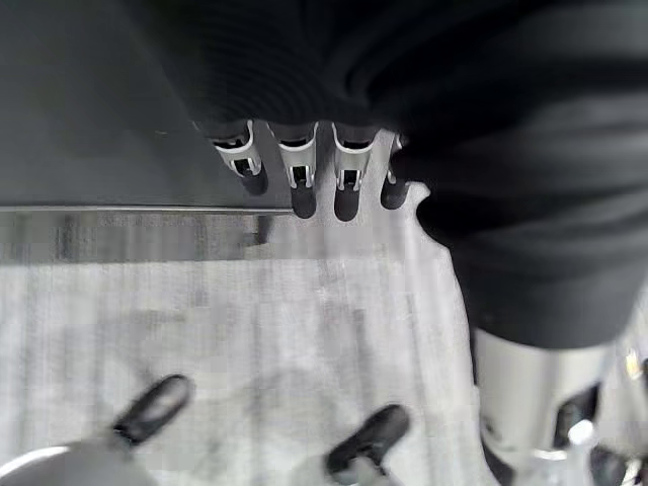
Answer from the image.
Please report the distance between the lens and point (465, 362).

~74.0 centimetres

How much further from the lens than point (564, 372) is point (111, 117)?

~14.8 centimetres

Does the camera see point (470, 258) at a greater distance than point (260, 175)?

no

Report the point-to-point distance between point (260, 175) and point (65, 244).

~61.2 centimetres

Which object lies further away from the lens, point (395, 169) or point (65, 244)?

point (65, 244)

